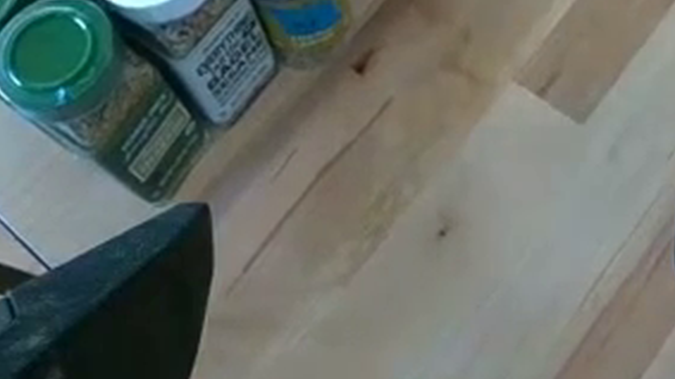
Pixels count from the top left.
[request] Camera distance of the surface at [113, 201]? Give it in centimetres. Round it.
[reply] roughly 37 cm
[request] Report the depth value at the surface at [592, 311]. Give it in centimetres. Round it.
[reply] roughly 36 cm
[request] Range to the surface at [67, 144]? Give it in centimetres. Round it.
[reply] roughly 29 cm
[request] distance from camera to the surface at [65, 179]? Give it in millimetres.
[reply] roughly 372 mm
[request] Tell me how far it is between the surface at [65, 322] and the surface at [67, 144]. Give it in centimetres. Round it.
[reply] roughly 24 cm
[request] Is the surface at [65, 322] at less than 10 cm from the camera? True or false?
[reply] true
